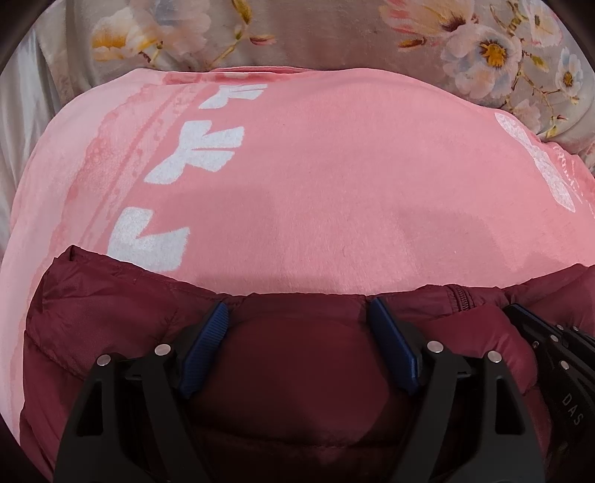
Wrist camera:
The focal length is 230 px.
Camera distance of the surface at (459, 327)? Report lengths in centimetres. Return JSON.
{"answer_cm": 8.9}
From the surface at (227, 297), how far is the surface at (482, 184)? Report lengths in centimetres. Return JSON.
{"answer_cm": 27.2}
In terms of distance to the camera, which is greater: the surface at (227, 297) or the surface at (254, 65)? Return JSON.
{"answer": "surface at (254, 65)"}
